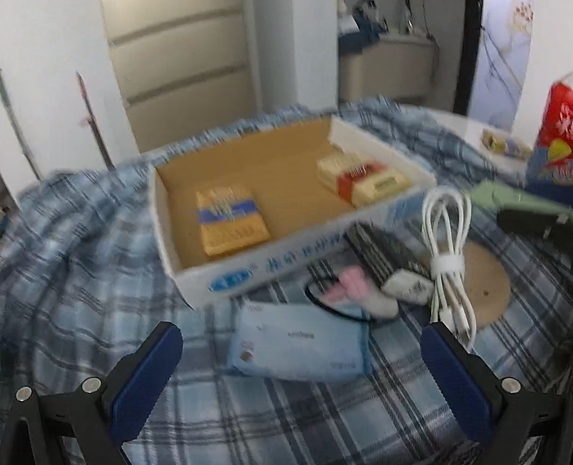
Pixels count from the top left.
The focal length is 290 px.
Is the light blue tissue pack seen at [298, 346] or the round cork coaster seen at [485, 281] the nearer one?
light blue tissue pack
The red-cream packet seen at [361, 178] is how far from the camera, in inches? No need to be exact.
11
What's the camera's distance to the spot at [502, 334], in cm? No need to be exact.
16
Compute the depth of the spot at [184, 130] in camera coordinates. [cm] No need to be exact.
107
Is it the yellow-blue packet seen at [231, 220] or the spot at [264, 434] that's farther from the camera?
yellow-blue packet seen at [231, 220]
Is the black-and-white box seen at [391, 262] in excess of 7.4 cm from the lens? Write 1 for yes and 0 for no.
1
